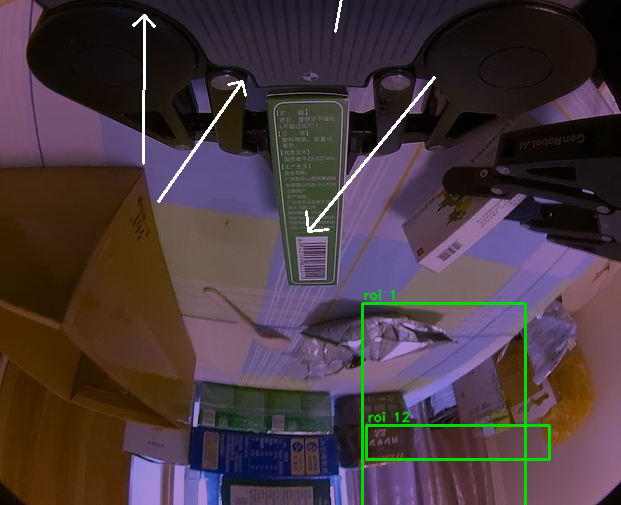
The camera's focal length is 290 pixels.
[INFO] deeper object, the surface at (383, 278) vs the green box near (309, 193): the surface at (383, 278)
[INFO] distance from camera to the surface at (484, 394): 38.9 inches
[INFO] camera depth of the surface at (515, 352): 38.6 inches
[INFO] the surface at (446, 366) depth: 19.8 inches
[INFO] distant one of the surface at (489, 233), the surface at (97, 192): the surface at (489, 233)
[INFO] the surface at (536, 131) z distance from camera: 3.5 inches
